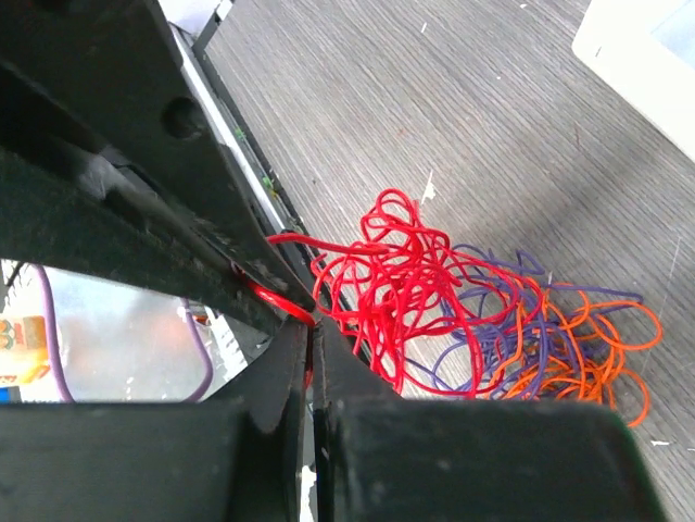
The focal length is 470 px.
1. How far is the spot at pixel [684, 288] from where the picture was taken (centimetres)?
23.9 cm
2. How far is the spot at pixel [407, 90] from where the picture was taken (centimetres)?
34.7 cm
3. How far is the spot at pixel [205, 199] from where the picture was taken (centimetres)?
10.0 cm
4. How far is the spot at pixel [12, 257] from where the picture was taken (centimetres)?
7.6 cm
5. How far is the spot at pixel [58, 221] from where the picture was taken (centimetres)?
7.9 cm
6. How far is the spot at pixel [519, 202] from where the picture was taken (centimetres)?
29.1 cm
